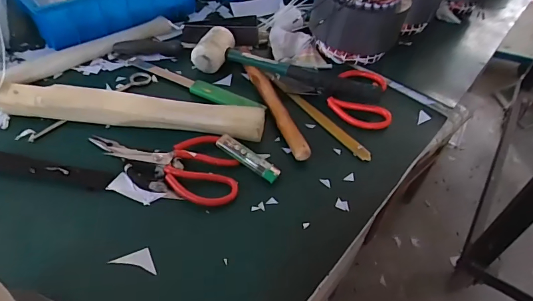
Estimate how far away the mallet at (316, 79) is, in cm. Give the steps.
Edges: (203, 35), (378, 102)
Actual size across the view ~ 28.7 cm
Size in pixels = sqrt((378 - 203)**2 + (102 - 35)**2) = 187 px
Focal length ~ 380 px
Distance from the camera = focal length * actual size / size in pixels = 380 * 28.7 / 187 = 58.3 cm
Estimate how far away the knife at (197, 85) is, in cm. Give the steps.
Edges: (136, 58), (259, 107)
Actual size across the view ~ 19.8 cm
Size in pixels = sqrt((259 - 136)**2 + (107 - 58)**2) = 132 px
Distance from the camera = focal length * actual size / size in pixels = 380 * 19.8 / 132 = 57.0 cm
